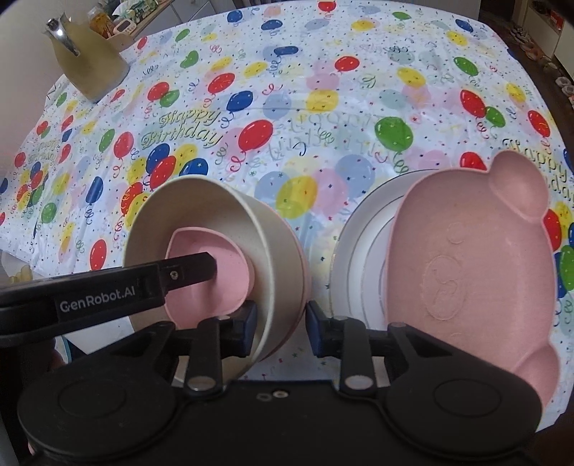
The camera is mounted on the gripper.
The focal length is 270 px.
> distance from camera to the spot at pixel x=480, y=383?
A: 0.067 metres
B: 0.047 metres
B
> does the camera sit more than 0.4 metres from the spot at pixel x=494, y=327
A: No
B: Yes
A
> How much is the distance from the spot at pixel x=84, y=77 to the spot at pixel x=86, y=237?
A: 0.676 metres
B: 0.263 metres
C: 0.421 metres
C
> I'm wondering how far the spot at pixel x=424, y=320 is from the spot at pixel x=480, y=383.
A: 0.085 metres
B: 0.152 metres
B
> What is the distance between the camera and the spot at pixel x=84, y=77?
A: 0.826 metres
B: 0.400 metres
B
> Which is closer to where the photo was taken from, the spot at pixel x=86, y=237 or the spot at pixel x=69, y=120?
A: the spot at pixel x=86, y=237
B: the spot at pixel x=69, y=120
A
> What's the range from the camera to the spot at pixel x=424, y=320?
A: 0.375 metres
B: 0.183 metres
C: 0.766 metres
B
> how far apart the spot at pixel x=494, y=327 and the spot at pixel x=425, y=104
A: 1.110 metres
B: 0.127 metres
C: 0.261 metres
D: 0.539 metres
C
